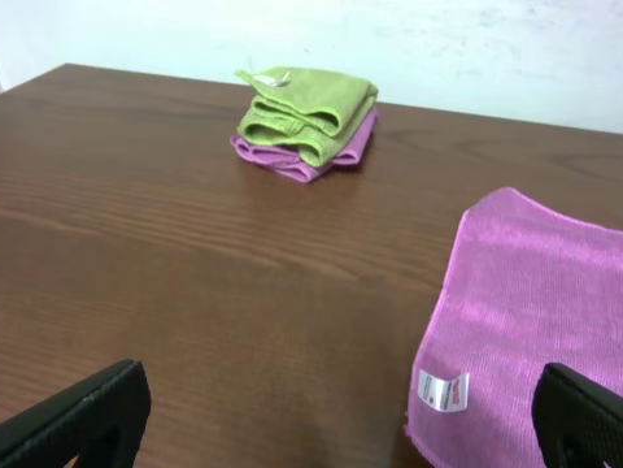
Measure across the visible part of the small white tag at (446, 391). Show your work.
Actual size ≈ 3.0 cm
Endpoints: (418, 390), (466, 393)
Apparent size = √((466 - 418)² + (393 - 390)²) = 48 px
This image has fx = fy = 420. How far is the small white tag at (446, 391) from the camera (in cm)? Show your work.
Depth = focal length × actual size / apparent size = 420 × 3.0 / 48 = 26.2 cm
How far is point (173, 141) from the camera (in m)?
0.49
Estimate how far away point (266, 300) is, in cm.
31.2
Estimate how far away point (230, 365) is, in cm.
26.9
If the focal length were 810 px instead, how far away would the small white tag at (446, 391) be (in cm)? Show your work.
Depth = focal length × actual size / apparent size = 810 × 3.0 / 48 = 50.6 cm
